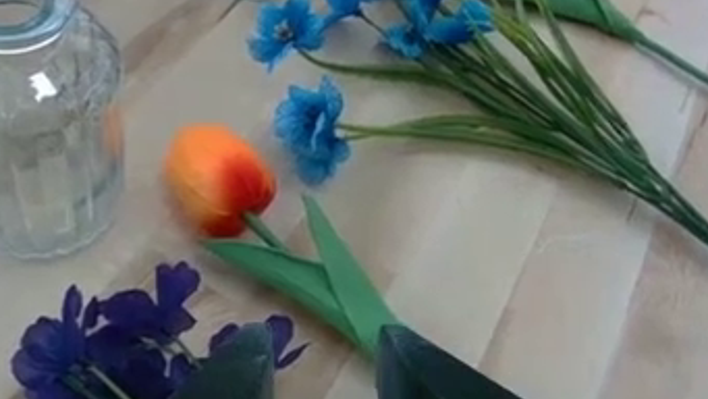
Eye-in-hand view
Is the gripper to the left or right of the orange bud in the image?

right

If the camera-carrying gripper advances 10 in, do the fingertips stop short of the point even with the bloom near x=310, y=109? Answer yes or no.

no

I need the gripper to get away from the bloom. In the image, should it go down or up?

down

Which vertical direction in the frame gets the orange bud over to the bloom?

up

